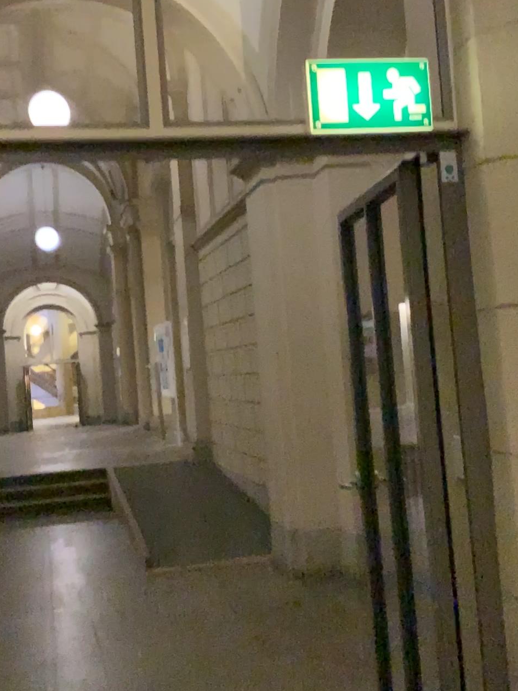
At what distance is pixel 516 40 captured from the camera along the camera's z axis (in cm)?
240

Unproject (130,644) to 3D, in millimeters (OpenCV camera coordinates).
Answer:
(-691, 1601, 4704)

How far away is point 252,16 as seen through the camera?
98.2 inches

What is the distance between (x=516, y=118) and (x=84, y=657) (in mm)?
3484

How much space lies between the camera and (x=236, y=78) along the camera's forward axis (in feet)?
8.16

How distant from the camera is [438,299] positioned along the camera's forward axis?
104 inches

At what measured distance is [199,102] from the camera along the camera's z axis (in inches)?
96.7

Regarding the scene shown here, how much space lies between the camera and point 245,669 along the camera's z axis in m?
4.26

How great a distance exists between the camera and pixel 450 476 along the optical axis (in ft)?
8.62

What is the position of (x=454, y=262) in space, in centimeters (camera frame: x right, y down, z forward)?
(57, -24, 260)

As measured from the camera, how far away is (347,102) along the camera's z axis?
2.49 m

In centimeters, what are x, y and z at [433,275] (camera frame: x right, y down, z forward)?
(52, -21, 265)

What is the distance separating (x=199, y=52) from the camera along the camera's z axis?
247 cm
